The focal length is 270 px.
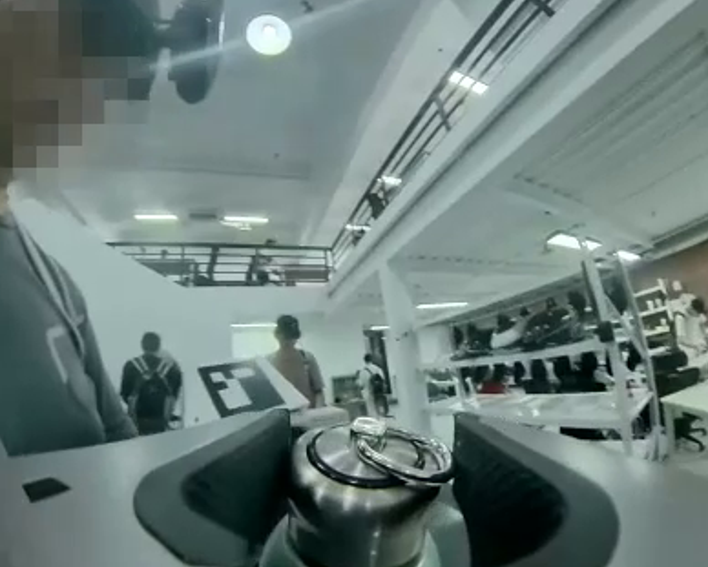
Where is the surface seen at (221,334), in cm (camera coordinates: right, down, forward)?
(-169.4, 65.3, 335.4)

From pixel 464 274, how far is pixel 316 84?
3.78m

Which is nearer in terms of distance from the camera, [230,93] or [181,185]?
[230,93]

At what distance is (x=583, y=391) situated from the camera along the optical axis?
1719 mm

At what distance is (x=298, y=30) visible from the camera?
8.929ft

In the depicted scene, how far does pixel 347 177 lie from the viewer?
19.498 feet

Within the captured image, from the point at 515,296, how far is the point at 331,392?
17.033ft

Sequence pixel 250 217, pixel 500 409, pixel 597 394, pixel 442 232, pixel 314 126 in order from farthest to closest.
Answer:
pixel 250 217
pixel 314 126
pixel 442 232
pixel 500 409
pixel 597 394

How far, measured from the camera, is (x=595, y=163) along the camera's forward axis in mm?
1893

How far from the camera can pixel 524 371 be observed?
221.5 cm

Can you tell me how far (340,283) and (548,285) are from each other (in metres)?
3.58

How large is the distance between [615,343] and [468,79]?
249.0cm

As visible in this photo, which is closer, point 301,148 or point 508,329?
point 508,329

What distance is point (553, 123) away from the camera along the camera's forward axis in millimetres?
1213

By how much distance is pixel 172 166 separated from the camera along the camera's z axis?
15.954ft

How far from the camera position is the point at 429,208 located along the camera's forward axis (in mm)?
2352

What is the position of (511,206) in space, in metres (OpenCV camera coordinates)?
(1.650, -0.807, 2.575)
